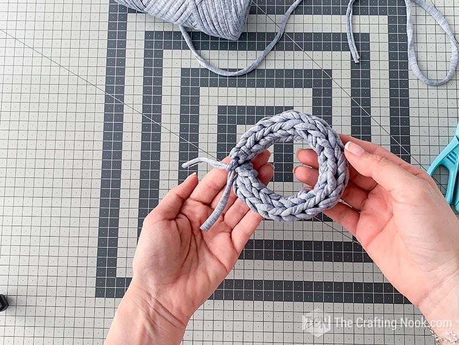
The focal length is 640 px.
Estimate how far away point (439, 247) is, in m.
0.547
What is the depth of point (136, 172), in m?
0.681
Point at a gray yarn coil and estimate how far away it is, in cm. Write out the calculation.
Pixel: (267, 196)
Edges: (182, 166), (343, 152)
Size in pixels = sqrt((343 - 182)^2 + (166 - 152)^2) = 162 px
True size ≈ 14.3 cm
Distance = focal length * true size / size in pixels = 640 * 14.3 / 162 = 56.5 cm
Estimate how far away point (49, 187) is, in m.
0.683
